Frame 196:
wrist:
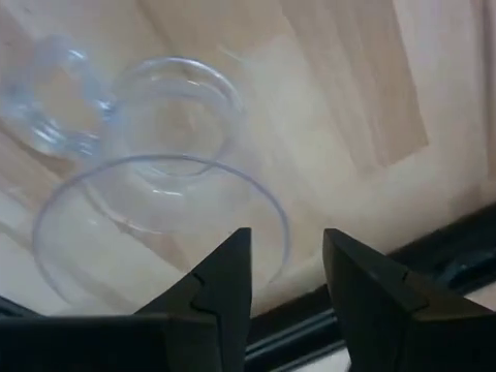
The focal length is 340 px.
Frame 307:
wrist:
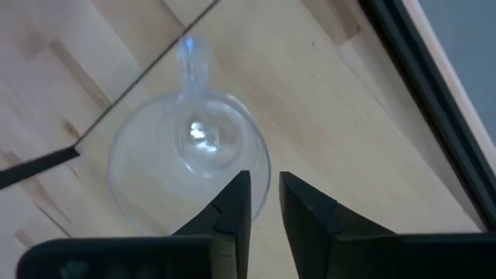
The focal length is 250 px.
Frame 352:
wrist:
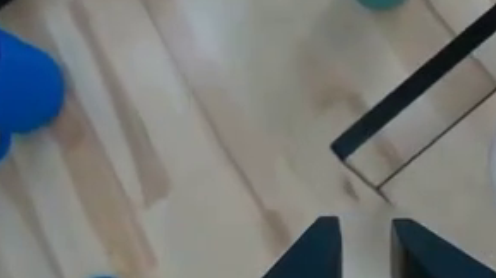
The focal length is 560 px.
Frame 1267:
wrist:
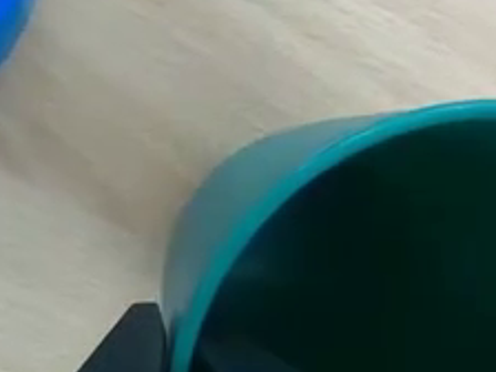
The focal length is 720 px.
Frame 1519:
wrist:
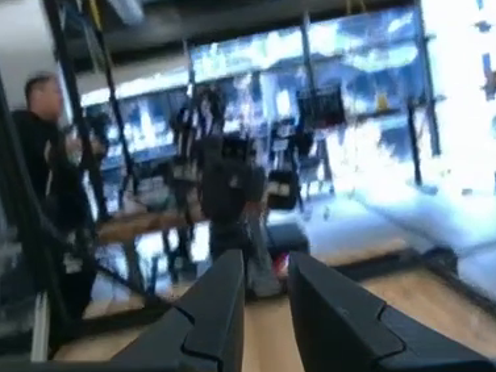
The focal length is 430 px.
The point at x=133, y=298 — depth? 0.951 meters
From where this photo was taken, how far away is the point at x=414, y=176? 4.766 meters
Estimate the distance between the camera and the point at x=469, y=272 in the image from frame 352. 0.078 meters
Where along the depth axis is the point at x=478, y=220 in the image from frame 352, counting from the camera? 0.361 meters
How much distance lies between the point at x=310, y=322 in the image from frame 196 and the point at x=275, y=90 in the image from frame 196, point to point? 0.185 meters
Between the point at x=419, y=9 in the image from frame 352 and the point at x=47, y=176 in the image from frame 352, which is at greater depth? The point at x=47, y=176 in the image from frame 352
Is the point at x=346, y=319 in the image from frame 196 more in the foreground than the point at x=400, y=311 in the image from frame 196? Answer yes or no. No
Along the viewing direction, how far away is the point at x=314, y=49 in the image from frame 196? 0.152 meters
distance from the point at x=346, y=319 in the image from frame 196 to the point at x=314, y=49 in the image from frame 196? 0.117 meters
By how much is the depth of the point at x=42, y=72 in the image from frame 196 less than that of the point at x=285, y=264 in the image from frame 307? 0.076 meters
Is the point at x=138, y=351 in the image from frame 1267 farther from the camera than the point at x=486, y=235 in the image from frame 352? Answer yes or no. No
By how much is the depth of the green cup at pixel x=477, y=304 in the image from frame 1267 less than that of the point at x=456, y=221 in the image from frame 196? 0.090 meters
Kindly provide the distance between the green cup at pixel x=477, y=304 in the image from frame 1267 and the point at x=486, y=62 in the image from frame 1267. 0.081 meters
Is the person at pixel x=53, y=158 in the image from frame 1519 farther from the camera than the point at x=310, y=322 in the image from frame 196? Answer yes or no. Yes
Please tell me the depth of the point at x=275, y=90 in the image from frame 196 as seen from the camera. 0.161 meters
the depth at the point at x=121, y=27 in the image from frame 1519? 4.335 meters
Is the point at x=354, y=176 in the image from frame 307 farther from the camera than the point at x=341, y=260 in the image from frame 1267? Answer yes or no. Yes
